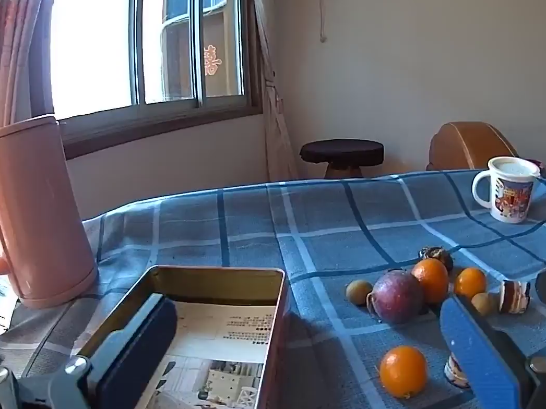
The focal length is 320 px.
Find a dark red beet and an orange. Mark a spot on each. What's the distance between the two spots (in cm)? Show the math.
Dark red beet: at (395, 299), depth ≈ 26.7 cm
Orange: at (401, 365), depth ≈ 20.0 cm
Difference in the image plane ≈ 3.3 cm
Depth difference = 26.7 - 20.0 = 6.7 cm
Total distance = √(difference in the image plane² + depth difference²) = √(3.3² + 6.7²) = 7.5 cm
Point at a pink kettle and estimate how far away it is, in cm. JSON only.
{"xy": [48, 262], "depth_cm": 29.4}
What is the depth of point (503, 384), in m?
0.063
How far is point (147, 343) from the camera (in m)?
0.088
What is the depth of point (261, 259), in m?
0.409
